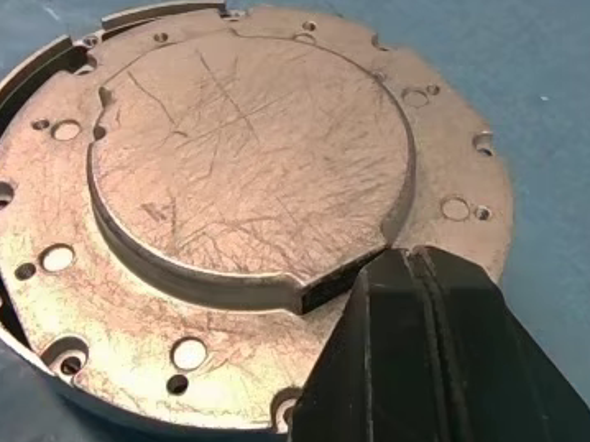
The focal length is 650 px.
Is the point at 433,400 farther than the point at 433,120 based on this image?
No

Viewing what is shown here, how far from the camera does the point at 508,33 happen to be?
19.9 centimetres

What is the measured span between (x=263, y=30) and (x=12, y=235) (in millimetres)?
61

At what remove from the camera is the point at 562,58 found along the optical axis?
0.197m

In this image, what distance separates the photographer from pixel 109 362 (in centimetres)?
9.8

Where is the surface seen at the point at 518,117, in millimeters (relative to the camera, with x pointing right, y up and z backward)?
(65, 30, -184)

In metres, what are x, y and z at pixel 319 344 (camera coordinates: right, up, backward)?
(0.004, -0.018, -0.098)

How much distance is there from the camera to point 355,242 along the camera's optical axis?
0.101 meters

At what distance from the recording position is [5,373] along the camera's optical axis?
0.143 metres

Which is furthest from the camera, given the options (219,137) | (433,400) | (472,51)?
(472,51)

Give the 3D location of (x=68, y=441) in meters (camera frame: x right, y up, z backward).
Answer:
(-0.046, -0.045, -0.136)

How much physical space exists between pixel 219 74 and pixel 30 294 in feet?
0.164

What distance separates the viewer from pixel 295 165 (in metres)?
0.109

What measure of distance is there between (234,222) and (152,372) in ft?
0.083

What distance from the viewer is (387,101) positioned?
0.386ft

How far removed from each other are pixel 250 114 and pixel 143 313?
1.52 inches

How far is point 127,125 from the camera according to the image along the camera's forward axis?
4.50 inches

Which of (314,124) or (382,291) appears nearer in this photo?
(382,291)

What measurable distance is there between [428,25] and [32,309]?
0.147 m

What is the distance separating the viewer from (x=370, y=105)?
0.117 m

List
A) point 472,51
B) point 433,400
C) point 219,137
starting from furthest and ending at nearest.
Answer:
point 472,51 > point 219,137 > point 433,400

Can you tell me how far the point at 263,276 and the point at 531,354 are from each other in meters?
0.042

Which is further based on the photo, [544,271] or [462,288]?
[544,271]
